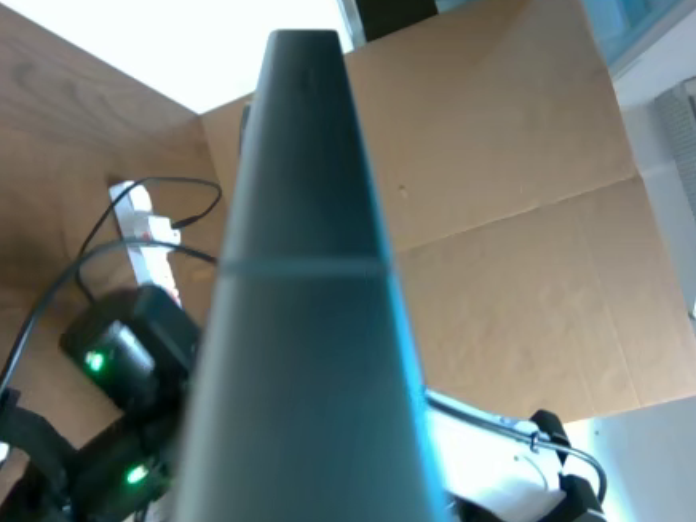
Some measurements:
Estimate the distance between the camera and the spot at pixel [593, 88]. Answer: approx. 37.3 inches
Find the depth of the spot at pixel [637, 363]. Answer: approx. 37.5 inches
what depth is the spot at pixel [431, 142] at Answer: approx. 39.1 inches
What's the camera depth reading for the spot at pixel [200, 71]? Answer: approx. 36.0 inches
Looking at this photo, what's the depth of the spot at pixel [355, 64]? Answer: approx. 40.0 inches
Compute the depth of the spot at pixel [141, 48] in camera coordinates. Answer: approx. 30.6 inches
